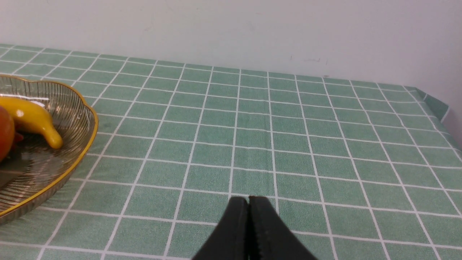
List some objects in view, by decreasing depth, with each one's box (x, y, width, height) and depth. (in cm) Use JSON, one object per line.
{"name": "yellow banana", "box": [0, 96, 63, 53], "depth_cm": 35.6}
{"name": "brown wire basket", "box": [0, 75, 98, 150], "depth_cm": 32.9}

